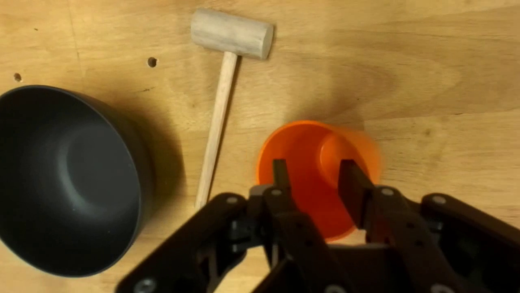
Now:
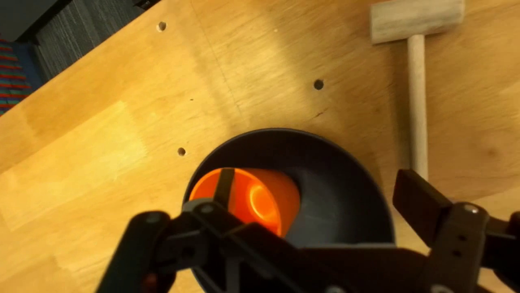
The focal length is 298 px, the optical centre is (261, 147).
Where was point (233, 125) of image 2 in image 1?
[70, 71]
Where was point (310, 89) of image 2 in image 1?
[144, 64]
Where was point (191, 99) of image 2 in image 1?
[36, 29]
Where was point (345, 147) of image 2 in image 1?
[159, 128]
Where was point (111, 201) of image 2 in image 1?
out of view
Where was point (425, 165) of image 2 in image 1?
[209, 166]
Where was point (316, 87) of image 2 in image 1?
[149, 64]
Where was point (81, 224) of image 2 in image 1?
out of view
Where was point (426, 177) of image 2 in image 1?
[209, 176]
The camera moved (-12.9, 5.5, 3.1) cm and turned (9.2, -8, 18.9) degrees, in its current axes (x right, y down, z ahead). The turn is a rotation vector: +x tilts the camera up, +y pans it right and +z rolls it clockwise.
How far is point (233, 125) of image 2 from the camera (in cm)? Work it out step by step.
In image 1: (70, 71)
Lens distortion: small
Corrected for the turn = (70, 71) rotated by (-9.2, 8, -18.9) degrees = (120, 177)
Disparity in x = 120 - 233 = -113 px
Pixels from centre = 120 - 261 = -141 px
Depth = (focal length * move right - pixels from centre * move ahead) / disparity = (298 * (-12.9) - (-141) * 3.1) / (-113) = (-3844.2 - (-437.1)) / (-113) = -3407.1 / (-113) = 30.2 cm
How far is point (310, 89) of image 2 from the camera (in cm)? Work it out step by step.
In image 1: (144, 64)
Lens distortion: small
Corrected for the turn = (144, 64) rotated by (-9.2, 8, -18.9) degrees = (180, 148)
Disparity in x = 180 - 310 = -130 px
Pixels from centre = 180 - 261 = -81 px
Depth = (focal length * move right - pixels from centre * move ahead) / disparity = (298 * (-12.9) - (-81) * 3.1) / (-130) = (-3844.2 - (-251.1)) / (-130) = -3593.1 / (-130) = 27.6 cm
